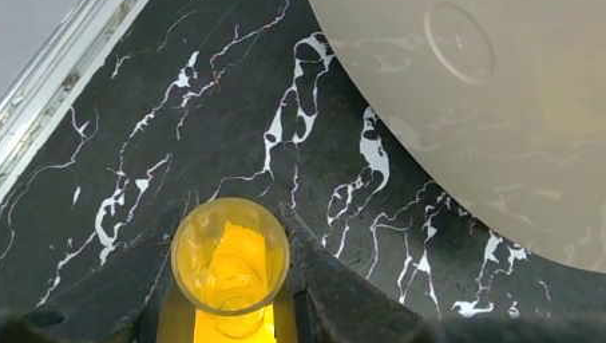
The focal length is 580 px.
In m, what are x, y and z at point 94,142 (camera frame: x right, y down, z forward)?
(-0.128, -0.017, 0.342)

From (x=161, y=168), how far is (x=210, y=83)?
62 millimetres

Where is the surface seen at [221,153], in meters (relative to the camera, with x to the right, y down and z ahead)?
(-0.050, -0.011, 0.349)

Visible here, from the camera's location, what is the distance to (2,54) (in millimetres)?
351

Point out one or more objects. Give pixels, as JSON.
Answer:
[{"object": "clear test tube", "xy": [230, 255]}]

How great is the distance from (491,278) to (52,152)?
0.27 m

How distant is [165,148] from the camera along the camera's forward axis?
0.35 meters

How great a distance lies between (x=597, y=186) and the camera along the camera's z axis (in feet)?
0.73

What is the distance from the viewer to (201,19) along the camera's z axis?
1.214ft

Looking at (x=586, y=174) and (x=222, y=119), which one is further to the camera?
(x=222, y=119)

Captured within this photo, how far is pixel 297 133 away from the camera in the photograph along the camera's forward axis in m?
0.36

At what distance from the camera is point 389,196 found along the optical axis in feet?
1.16

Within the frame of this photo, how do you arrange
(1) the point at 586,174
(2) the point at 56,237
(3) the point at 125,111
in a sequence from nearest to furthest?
(1) the point at 586,174
(2) the point at 56,237
(3) the point at 125,111

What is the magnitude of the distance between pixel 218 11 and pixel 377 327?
0.33 meters

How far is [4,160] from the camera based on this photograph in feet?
1.13

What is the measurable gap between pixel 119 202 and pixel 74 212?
27 mm

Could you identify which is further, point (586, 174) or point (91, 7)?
point (91, 7)

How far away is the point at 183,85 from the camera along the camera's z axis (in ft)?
1.17
